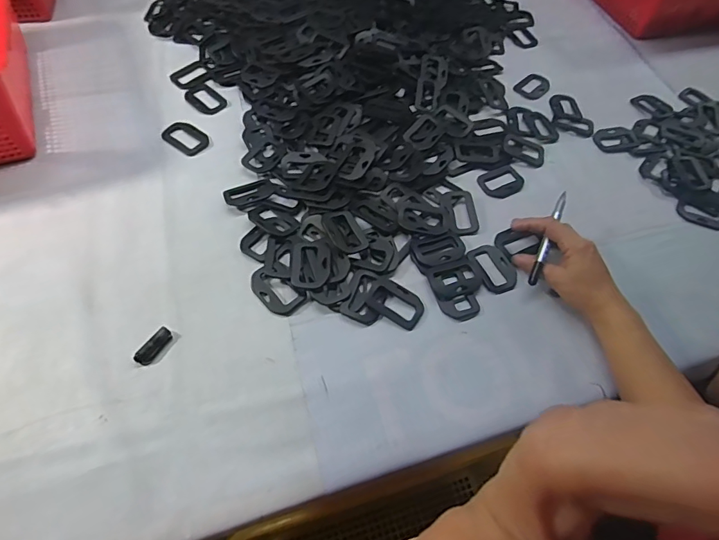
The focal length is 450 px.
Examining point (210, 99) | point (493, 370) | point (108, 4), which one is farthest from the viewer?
point (108, 4)

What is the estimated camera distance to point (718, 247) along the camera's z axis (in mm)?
562

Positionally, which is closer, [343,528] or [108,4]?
[343,528]

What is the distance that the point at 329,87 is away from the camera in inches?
25.75

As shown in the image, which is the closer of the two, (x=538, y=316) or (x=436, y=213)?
(x=538, y=316)

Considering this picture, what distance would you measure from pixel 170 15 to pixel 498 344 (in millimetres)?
732

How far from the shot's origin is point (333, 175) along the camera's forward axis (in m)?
0.567

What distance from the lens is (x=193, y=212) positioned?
1.786ft

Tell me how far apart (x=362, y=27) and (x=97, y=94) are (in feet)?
1.345

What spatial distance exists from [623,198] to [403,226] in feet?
1.029

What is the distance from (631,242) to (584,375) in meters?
0.206

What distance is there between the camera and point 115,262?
1.631ft

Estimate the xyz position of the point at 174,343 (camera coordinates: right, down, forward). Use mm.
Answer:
(-185, 74, 451)

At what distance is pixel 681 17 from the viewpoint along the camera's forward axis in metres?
0.797

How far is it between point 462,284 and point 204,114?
0.430 m

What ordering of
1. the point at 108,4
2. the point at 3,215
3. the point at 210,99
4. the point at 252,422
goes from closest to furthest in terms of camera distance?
the point at 252,422
the point at 3,215
the point at 210,99
the point at 108,4

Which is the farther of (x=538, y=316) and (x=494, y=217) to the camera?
(x=494, y=217)

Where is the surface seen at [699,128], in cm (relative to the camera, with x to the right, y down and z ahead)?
(50.1, -20.8, 66.0)

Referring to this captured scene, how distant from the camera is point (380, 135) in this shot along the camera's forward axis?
0.617 metres

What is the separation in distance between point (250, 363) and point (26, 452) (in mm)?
196

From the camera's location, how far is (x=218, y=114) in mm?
635

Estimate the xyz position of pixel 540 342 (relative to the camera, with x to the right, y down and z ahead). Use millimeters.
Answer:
(191, 77, 472)

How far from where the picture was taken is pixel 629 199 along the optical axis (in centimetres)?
60.3
